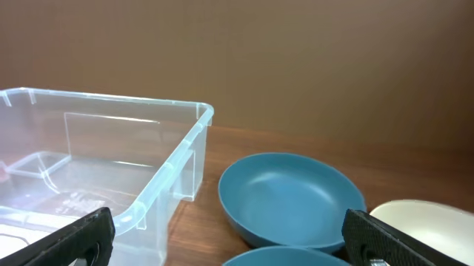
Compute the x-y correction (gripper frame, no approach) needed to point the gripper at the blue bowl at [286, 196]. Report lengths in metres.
The sideways and vertical offset from the gripper's axis to the blue bowl at [286, 196] is 0.085 metres to the right and 0.192 metres down.
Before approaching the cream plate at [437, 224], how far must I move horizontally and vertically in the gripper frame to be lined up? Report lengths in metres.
The in-plane displacement from the gripper axis to the cream plate at [437, 224] amounts to 0.265 metres to the right and 0.169 metres down.
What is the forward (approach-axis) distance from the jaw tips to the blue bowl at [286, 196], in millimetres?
Estimated 249 millimetres.
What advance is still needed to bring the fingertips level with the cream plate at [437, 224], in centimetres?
Approx. 16.4 centimetres.
